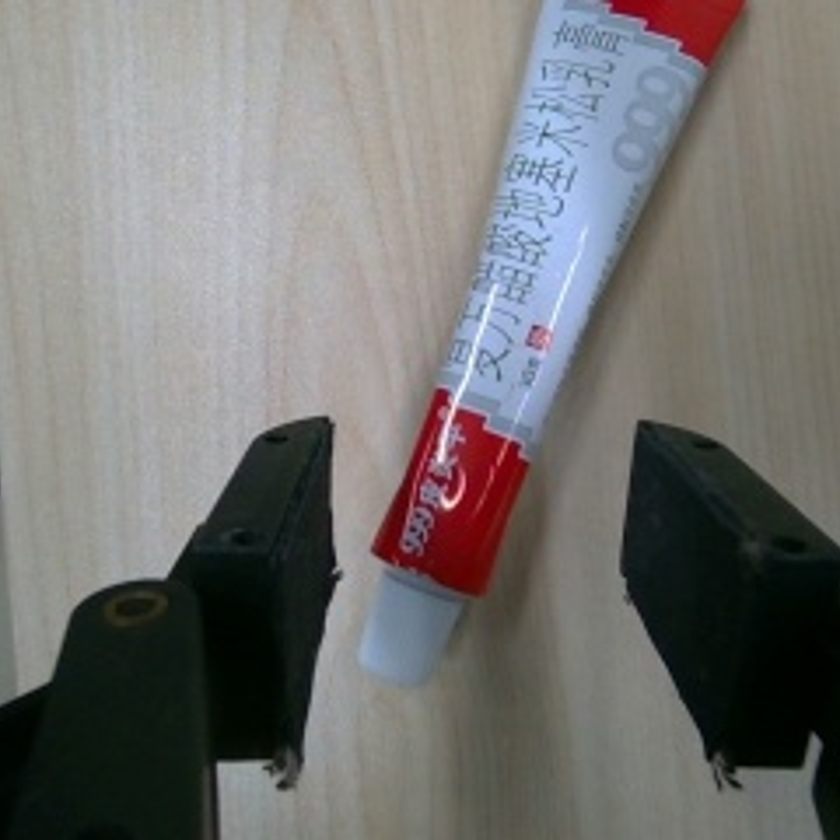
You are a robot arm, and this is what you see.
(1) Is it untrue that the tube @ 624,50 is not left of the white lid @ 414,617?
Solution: No.
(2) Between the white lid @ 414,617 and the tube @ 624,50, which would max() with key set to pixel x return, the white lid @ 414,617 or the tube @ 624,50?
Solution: The tube.
